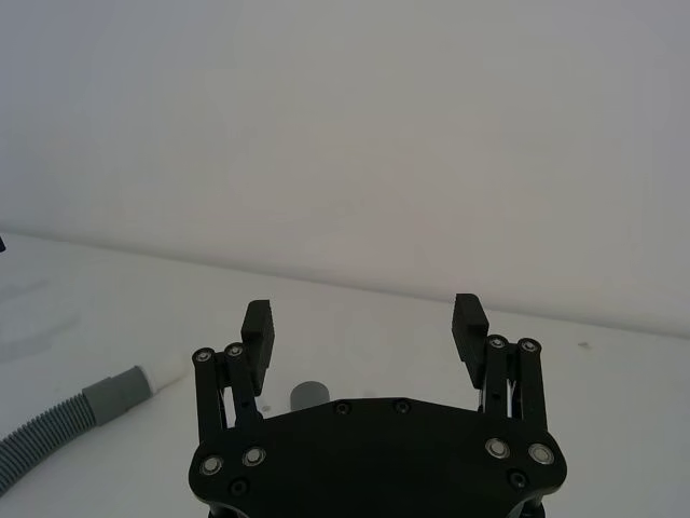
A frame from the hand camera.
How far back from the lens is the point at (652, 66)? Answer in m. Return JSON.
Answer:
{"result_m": 0.369}
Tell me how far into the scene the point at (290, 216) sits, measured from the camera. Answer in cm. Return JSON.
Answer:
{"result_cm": 54.2}
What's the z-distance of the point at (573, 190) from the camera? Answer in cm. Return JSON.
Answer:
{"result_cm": 44.2}
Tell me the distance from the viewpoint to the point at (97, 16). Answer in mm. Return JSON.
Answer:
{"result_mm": 452}
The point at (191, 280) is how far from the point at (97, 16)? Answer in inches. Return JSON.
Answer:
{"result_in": 12.1}
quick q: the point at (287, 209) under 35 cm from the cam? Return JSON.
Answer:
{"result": false}
